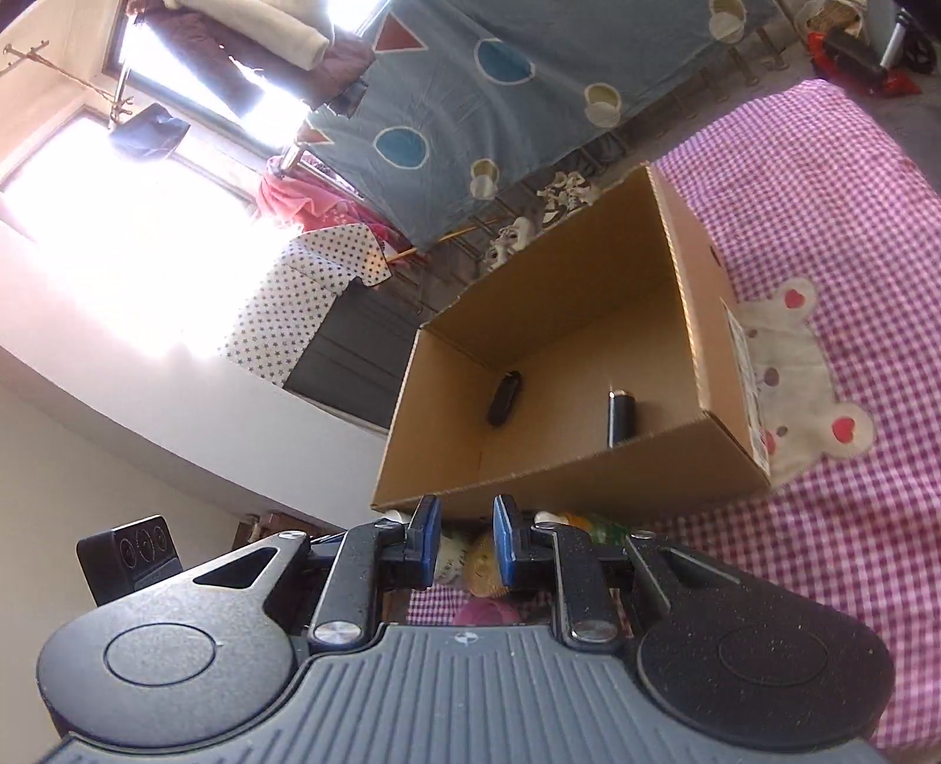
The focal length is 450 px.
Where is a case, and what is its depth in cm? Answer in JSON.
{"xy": [504, 400], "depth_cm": 47.1}
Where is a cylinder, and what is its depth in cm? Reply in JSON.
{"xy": [621, 418], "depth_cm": 32.2}
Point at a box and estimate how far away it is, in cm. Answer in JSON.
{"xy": [559, 471], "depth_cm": 22.6}
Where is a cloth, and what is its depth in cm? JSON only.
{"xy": [824, 206], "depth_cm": 23.9}
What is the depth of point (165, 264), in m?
1.494
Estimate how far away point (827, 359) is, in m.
0.212
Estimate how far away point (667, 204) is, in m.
0.246
